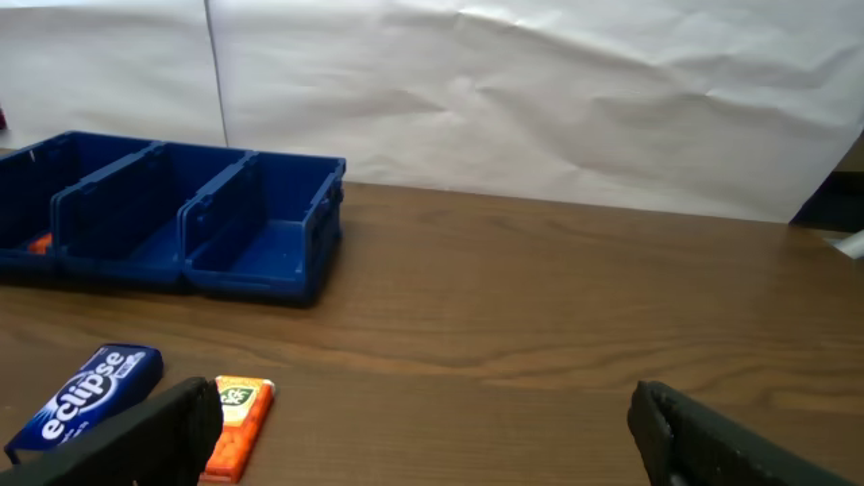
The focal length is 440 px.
What forward advance puts the fingertips level with the blue pack? Reply in plain English. Answer: Still 102 mm.
Exercise: find the lateral displacement from the fingertips to the tray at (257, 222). Reply in plain English. Answer: It comes to 188 mm left.
What planar nudge makes the fingers point straight at the blue pack? Reply in plain English. Answer: It needs 199 mm left and 119 mm down.
